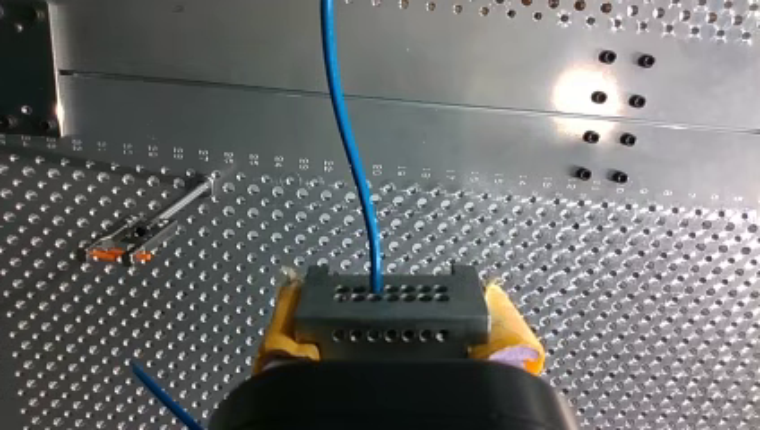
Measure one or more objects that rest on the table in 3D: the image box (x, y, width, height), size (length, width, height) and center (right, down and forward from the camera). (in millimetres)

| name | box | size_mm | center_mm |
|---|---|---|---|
| metal toggle clamp | [75, 176, 138, 91] | [38, 17, 161] | [-144, -2, 365] |

